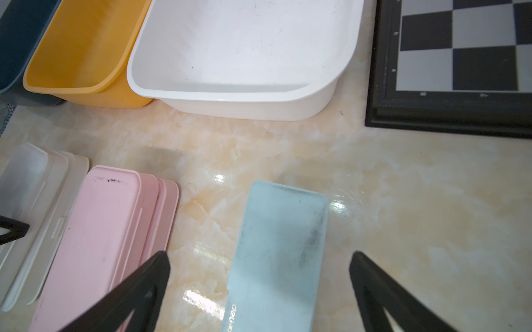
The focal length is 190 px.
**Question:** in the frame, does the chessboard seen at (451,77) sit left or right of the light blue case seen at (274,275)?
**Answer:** right

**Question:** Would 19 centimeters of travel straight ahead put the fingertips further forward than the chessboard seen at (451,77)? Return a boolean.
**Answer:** True

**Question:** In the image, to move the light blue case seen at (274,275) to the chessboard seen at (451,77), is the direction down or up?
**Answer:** up

